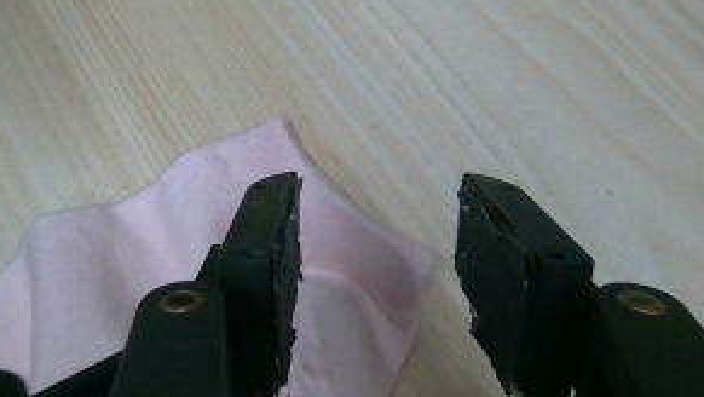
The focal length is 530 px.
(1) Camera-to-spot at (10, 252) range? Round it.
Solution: 15 centimeters.
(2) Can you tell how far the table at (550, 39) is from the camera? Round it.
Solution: 16 centimeters.
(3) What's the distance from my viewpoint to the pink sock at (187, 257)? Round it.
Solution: 15 centimeters.
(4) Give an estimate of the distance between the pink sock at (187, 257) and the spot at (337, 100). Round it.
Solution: They're about 6 centimeters apart.
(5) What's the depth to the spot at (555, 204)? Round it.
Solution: Roughly 15 centimeters from the viewpoint.
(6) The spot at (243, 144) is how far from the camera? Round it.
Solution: I'd estimate 15 centimeters.
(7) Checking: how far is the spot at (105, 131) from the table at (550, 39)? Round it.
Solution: Estimated: 14 centimeters.
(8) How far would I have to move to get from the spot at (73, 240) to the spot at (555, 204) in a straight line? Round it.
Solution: roughly 13 centimeters
